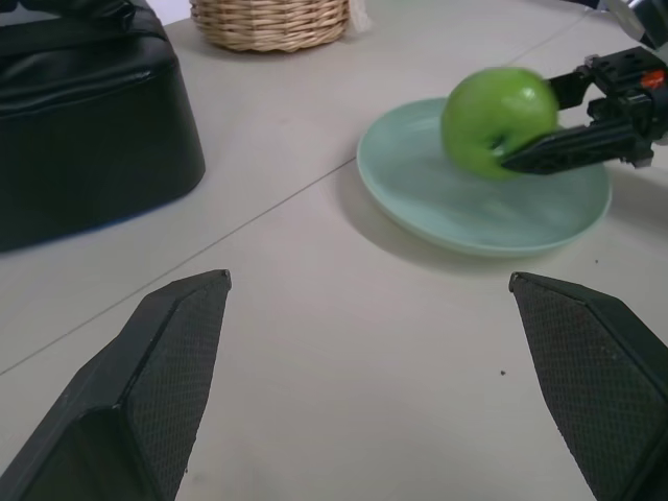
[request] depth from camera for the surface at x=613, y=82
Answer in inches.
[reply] About 9.6 in
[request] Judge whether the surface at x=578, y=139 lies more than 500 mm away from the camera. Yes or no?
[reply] No
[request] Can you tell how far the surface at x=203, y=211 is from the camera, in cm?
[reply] About 31.3 cm
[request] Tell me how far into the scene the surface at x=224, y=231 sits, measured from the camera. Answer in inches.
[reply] About 11.7 in
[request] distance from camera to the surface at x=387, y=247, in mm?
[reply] About 283 mm
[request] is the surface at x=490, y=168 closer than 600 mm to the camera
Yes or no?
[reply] Yes
